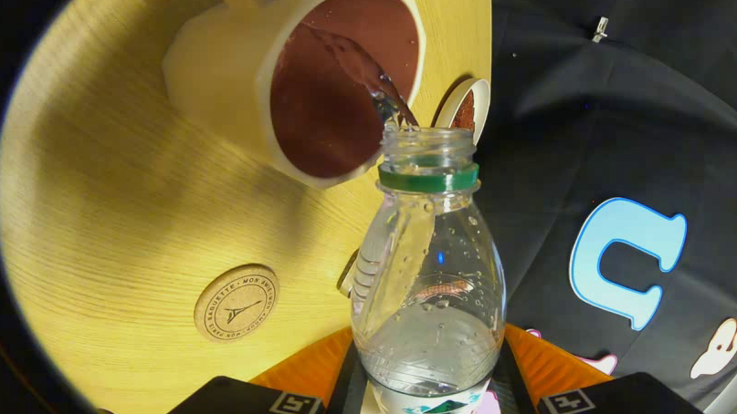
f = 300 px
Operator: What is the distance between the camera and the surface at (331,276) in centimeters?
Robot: about 39 centimetres
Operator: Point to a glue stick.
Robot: No glue stick in view, so I can't say.
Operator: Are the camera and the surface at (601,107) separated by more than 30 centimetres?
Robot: yes
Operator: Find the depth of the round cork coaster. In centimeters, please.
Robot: about 25 centimetres
